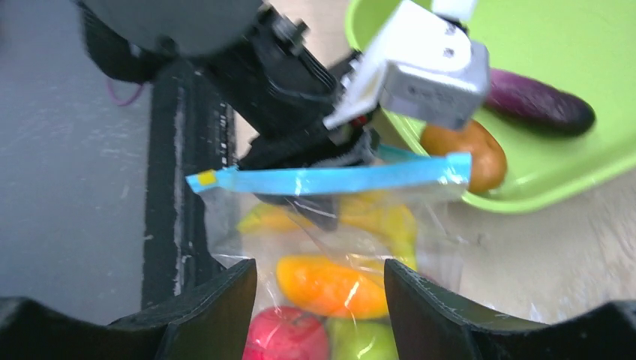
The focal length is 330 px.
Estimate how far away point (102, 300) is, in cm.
39.0
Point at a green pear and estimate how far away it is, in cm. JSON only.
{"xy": [363, 341], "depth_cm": 27.9}
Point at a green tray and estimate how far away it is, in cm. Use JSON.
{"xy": [562, 41], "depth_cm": 35.3}
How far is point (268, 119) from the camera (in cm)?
18.7
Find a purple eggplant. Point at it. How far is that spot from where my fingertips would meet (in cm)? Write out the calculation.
Where the fingertips would meet: at (318, 264), depth: about 14.6 cm
Purple eggplant: at (529, 100), depth: about 30.6 cm
Ahead = object depth - fingertip depth = 30.6 - 14.6 = 16.0 cm
Right of the fingertips: about 19.7 cm
Down from the fingertips: about -11.5 cm
Total distance = sqrt(ahead^2 + right^2 + down^2) = sqrt(16.0^2 + 19.7^2 + (-11.5)^2) = 27.9 cm
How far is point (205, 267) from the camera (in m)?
0.38
